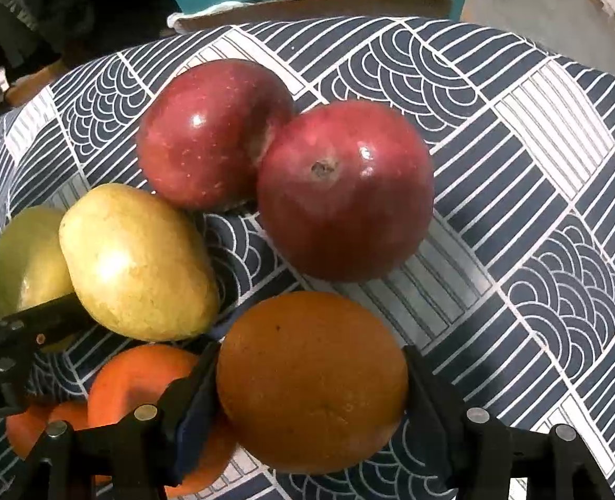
I need to know which is nearer the camera, pixel column 389, row 323 or pixel column 131, row 283.
=> pixel column 131, row 283
Say how far pixel column 78, row 319 is from pixel column 277, row 335. Give it in m. Number only.
=> 0.109
Depth of pixel column 243, row 14 from the viewer in m? Number only.
=> 0.306
What's nearer the camera in this picture, pixel column 78, row 319 or pixel column 206, row 464?
=> pixel column 206, row 464
Calculate the distance from pixel column 131, row 283 to pixel column 407, row 234. Give it in m. Number only.
=> 0.104
